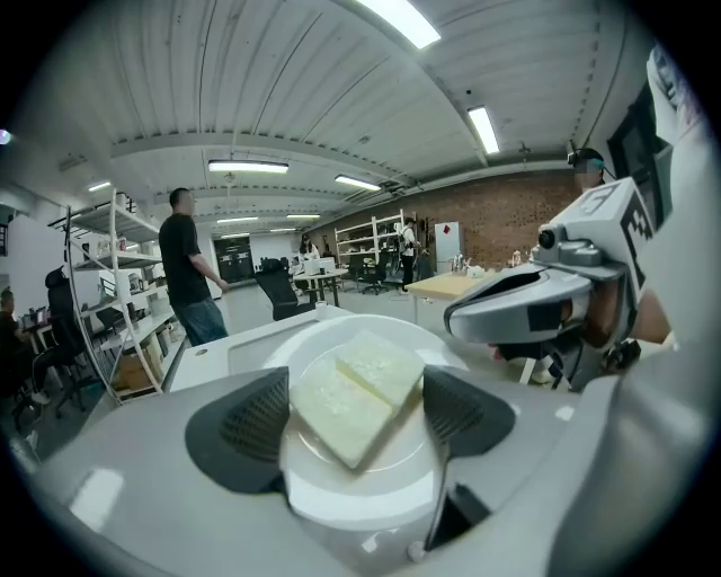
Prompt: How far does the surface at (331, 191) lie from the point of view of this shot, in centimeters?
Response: 420.2 centimeters.

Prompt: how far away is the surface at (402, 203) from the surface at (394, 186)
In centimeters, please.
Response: 53.7 centimeters.

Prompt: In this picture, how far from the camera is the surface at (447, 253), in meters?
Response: 3.114 meters.

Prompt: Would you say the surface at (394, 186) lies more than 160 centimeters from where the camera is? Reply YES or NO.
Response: YES.

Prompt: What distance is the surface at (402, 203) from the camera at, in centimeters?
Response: 418.7 centimeters.

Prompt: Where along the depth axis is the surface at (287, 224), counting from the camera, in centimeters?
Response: 525.5 centimeters.

